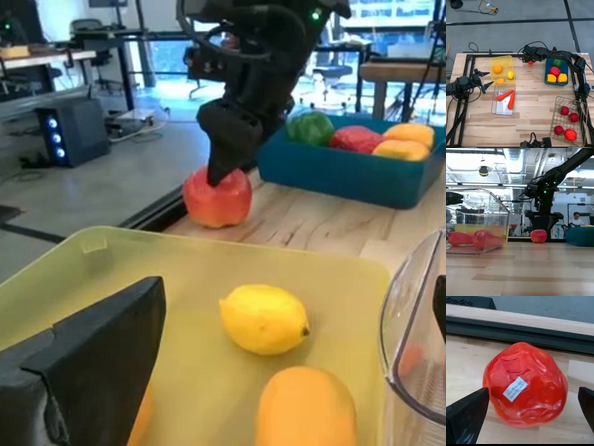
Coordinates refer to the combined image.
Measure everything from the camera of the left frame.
Operator: Which direction, up or down in its own view, must the hand go to point right at the lemon @ (265, 318)?
Robot: down
Operator: How far ahead of the fingertips is the lemon @ (265, 318), measured along the gripper's pointing direction? A rough figure will do.
Robot: about 14 cm
Operator: Estimate how far the lemon @ (265, 318) sits to the left or right of the gripper tips. A rough figure will do.
Robot: left 1 cm
